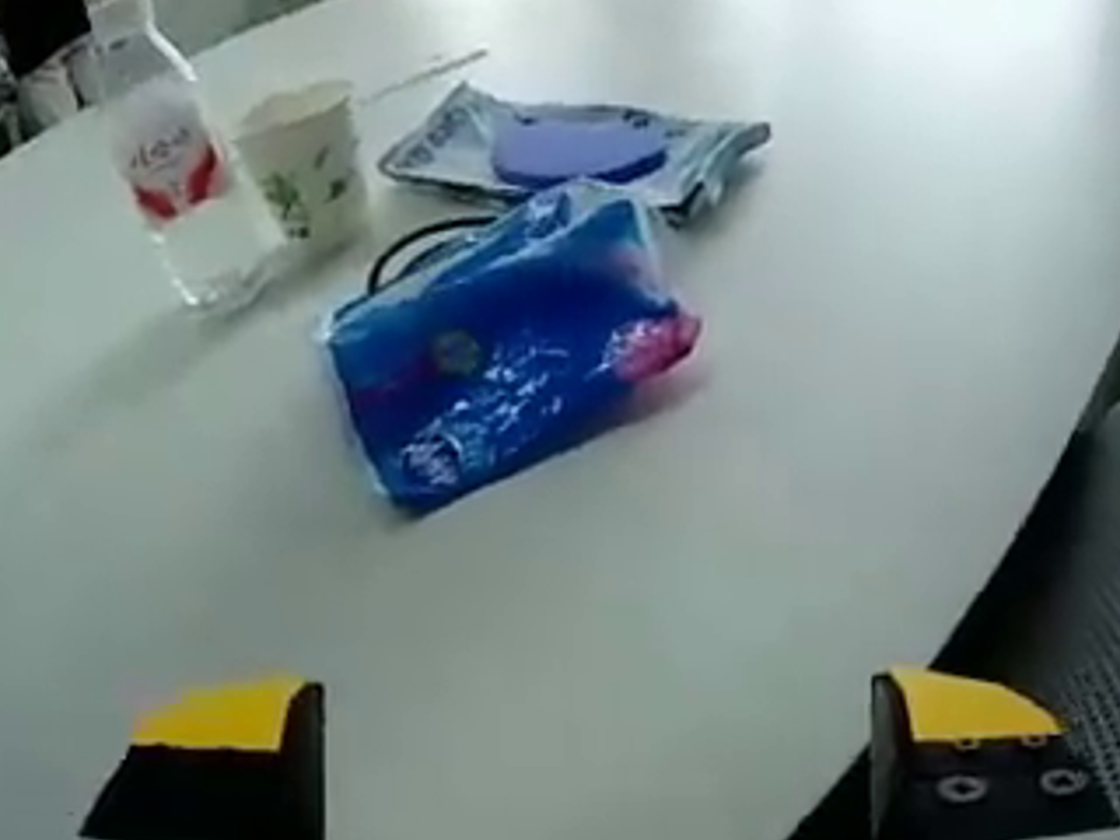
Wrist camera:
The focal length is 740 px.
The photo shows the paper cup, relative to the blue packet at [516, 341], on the left.
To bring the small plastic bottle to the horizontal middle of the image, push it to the right.
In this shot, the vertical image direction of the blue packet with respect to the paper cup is down.
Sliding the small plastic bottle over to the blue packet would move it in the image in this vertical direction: down.
